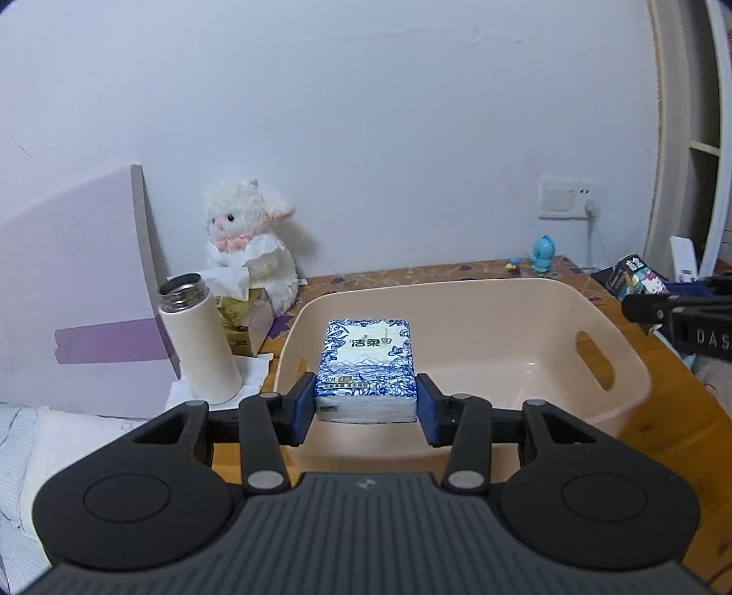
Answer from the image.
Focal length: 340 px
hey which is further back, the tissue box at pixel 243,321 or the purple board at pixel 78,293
the purple board
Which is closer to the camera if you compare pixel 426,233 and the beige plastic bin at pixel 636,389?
the beige plastic bin at pixel 636,389
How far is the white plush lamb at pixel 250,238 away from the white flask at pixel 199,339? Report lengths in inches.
8.7 in
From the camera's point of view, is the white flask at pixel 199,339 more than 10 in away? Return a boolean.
true
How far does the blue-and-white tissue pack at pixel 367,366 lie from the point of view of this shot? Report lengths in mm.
149 mm
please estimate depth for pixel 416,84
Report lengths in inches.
19.9 in
